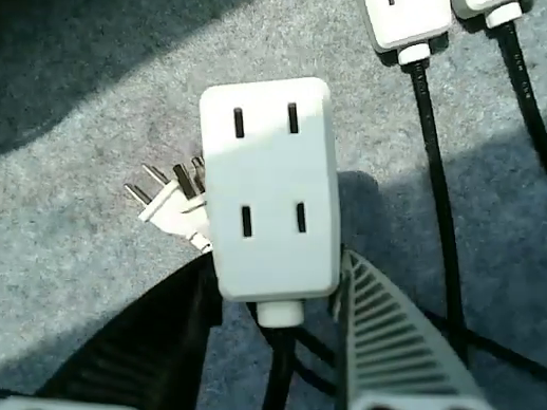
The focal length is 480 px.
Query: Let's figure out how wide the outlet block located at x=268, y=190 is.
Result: Maybe 32 millimeters.
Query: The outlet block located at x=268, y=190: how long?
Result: That's around 54 millimeters.
